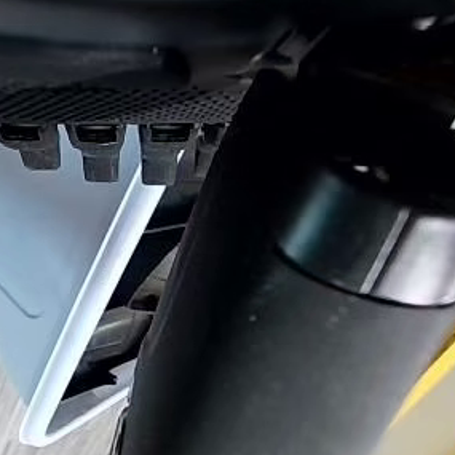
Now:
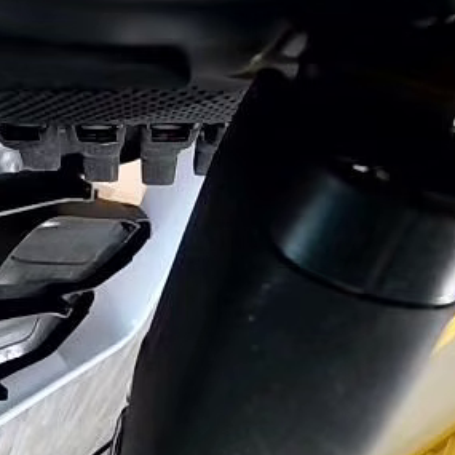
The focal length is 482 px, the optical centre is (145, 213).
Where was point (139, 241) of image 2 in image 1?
hidden
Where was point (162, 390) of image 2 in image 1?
on the gripper
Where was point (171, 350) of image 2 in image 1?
on the gripper
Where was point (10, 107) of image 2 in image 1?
on the gripper
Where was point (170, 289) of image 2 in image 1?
on the gripper
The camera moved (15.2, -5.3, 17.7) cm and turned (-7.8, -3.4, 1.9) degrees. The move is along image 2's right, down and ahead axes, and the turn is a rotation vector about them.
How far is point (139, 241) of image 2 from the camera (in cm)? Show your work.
Same point in image 1: hidden, so can't triangulate
Depth by eye ≈ 57.2 cm
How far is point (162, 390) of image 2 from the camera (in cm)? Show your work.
Same point in image 1: it moves with the camera, so can't triangulate
Depth by eye ≈ 6.4 cm
